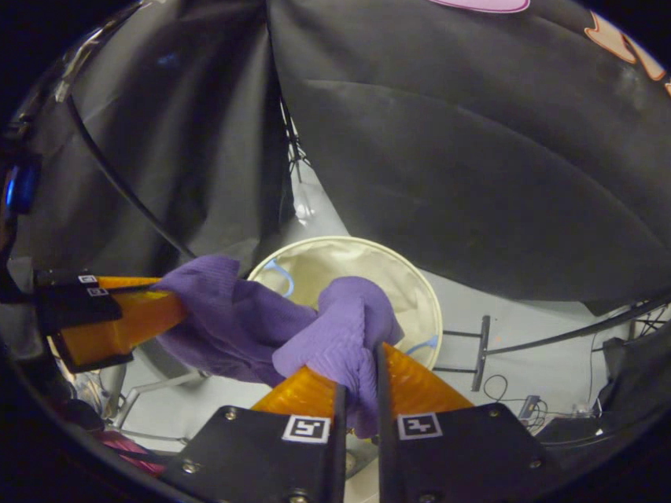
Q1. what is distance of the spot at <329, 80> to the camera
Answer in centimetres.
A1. about 47.5 cm

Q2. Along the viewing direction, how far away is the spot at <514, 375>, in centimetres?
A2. about 58.1 cm

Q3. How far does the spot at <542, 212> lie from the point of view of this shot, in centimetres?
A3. about 41.3 cm

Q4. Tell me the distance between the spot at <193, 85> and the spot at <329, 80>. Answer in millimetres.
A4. about 323 mm

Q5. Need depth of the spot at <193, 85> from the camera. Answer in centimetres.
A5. about 35.5 cm

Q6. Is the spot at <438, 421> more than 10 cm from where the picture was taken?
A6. nope

